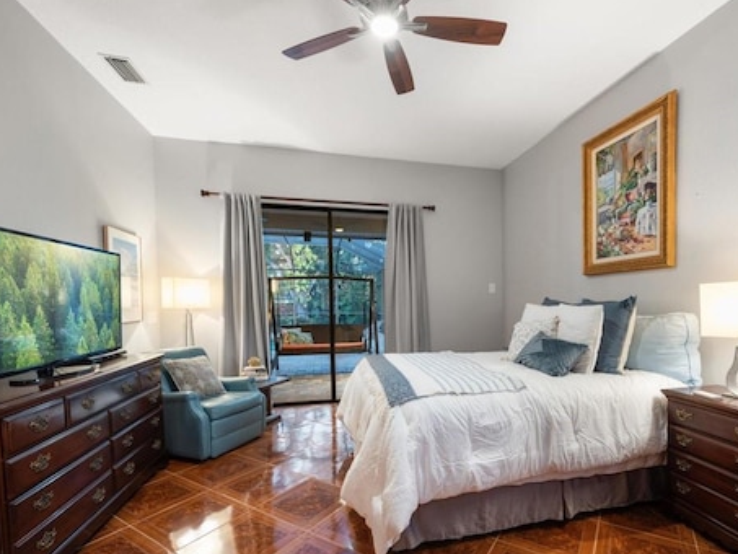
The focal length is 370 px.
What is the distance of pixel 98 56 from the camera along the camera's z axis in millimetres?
2818

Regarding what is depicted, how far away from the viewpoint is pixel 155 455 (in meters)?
2.75

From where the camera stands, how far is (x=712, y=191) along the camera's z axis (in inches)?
73.7

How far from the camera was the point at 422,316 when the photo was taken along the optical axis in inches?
168

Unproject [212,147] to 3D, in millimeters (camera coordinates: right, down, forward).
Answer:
(-1552, -1329, 4129)

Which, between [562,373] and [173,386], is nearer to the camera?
[562,373]

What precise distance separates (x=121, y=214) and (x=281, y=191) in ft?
4.65

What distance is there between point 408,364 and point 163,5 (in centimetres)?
249

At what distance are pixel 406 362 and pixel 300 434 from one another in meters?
1.43

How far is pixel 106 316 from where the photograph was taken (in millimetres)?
2576

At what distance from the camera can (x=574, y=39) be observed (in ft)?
7.13

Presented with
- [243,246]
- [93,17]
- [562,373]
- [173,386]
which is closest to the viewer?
[562,373]

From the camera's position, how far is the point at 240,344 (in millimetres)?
4032

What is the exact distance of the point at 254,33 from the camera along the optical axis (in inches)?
94.5

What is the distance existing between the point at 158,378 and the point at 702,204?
12.3ft

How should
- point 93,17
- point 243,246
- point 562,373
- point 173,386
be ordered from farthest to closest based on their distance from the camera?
point 243,246
point 173,386
point 93,17
point 562,373

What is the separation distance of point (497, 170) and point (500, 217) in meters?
0.60

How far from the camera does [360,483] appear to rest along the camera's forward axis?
1711mm

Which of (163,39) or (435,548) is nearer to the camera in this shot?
(435,548)

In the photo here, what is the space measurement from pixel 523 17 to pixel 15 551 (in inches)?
133

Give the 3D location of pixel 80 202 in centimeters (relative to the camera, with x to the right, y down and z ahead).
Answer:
(-194, -50, 289)

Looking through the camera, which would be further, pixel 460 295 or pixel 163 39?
pixel 460 295

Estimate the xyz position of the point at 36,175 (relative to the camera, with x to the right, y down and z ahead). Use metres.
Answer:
(-1.90, -0.59, 2.48)
